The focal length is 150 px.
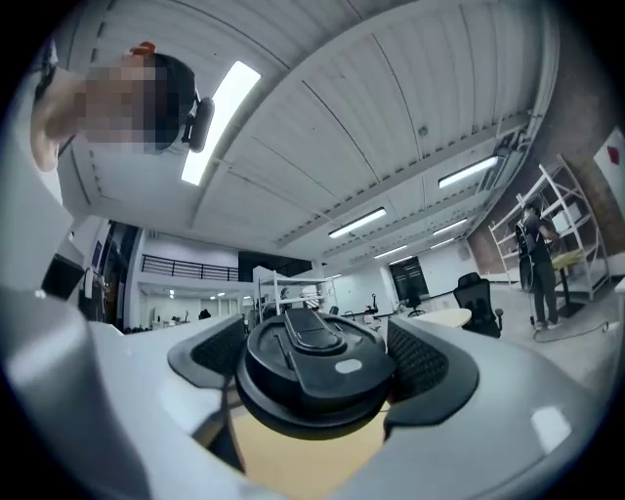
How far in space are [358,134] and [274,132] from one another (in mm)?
881

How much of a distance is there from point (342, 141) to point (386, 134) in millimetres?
529

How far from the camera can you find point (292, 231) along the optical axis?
3149 mm

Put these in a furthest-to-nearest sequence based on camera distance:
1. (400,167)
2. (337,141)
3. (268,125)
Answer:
1. (400,167)
2. (337,141)
3. (268,125)

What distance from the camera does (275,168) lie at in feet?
5.28

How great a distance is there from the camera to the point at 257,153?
1368mm

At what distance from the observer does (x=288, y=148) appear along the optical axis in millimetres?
1398

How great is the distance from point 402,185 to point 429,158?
565mm

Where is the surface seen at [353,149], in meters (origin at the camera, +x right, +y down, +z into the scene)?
(0.433, -1.154, 1.527)

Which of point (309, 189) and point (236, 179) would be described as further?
point (309, 189)

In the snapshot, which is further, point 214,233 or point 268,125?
point 214,233

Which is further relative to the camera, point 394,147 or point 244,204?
point 244,204

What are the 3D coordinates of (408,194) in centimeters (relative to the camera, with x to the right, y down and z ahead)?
(179.1, -102.9, 250.3)

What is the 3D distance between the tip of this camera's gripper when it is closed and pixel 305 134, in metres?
1.67

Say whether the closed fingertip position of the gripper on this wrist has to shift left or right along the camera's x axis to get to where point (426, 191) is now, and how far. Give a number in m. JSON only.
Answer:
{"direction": "right", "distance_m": 2.213}

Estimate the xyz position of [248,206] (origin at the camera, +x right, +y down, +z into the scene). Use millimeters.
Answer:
(-1059, -647, 2147)

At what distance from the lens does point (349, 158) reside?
164.6 cm

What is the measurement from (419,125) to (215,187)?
246.8 cm

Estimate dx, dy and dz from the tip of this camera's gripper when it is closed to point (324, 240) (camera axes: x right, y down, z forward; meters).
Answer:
(0.228, -0.238, 3.711)

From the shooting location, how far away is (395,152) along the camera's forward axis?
5.246ft

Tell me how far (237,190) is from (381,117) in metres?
1.94

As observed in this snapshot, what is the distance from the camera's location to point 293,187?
1.97 metres

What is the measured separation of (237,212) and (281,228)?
93.4 cm

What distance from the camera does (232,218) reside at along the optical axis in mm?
2321

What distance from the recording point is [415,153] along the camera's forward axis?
161.2 cm

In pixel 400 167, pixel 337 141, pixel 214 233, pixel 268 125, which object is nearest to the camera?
pixel 268 125
